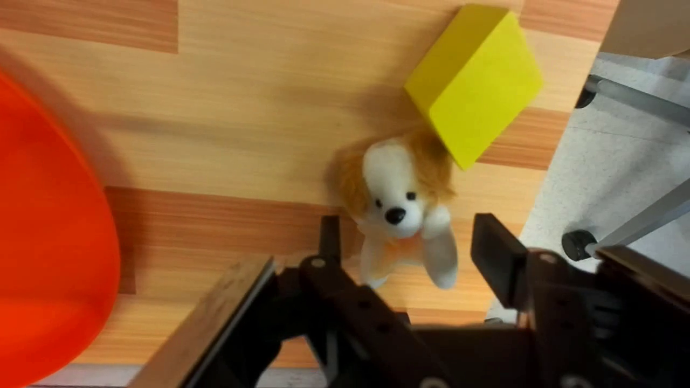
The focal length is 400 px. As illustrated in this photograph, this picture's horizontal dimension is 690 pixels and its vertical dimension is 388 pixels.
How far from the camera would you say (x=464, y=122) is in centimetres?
13.8

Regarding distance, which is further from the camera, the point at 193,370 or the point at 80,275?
the point at 80,275

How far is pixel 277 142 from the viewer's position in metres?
0.176

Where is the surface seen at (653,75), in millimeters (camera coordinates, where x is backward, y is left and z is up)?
(-785, -609, 238)

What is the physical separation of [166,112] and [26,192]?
7.2 cm

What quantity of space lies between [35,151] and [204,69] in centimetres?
7.8

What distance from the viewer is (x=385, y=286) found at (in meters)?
0.221

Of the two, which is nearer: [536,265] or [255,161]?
[536,265]

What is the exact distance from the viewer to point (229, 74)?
16.1 cm

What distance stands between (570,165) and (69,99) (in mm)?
941

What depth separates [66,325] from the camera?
0.200 metres

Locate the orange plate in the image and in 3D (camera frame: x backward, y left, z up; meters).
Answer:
(48,231), at (-0.180, 0.136, -0.017)

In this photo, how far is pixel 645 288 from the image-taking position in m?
0.108

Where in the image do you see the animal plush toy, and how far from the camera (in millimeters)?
(397, 183), 161 millimeters

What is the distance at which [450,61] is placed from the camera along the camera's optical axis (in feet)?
0.456

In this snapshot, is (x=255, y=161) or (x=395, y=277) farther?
(x=395, y=277)

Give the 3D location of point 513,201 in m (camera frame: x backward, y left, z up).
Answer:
(-0.203, -0.086, -0.003)

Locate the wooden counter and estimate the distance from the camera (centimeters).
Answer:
[231, 119], 16.9 centimeters

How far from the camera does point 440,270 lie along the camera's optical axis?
0.575 feet

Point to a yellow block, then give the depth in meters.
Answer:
(482,89), 0.133 meters

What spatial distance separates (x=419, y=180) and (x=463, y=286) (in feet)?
0.307
